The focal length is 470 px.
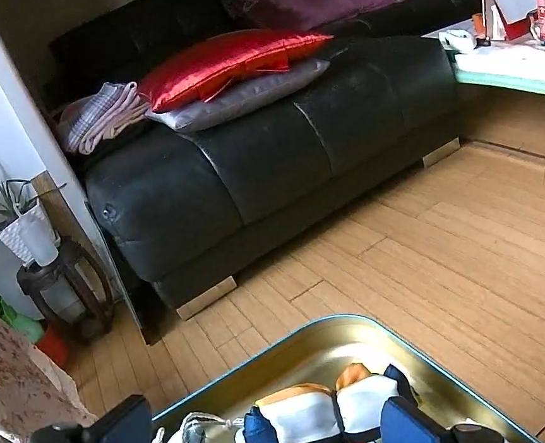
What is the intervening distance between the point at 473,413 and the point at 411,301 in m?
0.66

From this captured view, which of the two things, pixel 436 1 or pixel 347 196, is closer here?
pixel 347 196

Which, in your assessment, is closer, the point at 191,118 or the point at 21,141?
the point at 191,118

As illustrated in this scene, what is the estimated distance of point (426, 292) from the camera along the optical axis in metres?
0.83

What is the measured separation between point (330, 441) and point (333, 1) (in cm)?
209.0

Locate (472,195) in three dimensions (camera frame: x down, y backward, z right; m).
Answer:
(-0.072, -1.050, 0.472)

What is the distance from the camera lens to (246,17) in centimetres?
199.9

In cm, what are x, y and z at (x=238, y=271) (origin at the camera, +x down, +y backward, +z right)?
(11.9, -112.7, -8.2)

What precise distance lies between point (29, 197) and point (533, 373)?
114.6 cm

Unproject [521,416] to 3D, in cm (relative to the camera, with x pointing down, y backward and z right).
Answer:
(25.5, -54.3, 34.7)

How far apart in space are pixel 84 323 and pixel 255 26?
4.734 ft

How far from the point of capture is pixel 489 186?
3.462ft

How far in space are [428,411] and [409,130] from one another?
1032 mm

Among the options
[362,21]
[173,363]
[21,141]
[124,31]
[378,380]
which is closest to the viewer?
[378,380]

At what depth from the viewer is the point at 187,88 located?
0.91 m

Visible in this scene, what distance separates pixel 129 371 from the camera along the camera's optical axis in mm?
958

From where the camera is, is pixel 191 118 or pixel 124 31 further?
pixel 124 31

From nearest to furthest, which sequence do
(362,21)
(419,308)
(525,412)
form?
(525,412)
(419,308)
(362,21)

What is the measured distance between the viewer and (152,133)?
3.641ft

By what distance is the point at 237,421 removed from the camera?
0.782 ft

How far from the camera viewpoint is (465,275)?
83.3cm

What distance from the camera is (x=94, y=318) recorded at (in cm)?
116.1

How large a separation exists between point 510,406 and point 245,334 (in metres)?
0.53
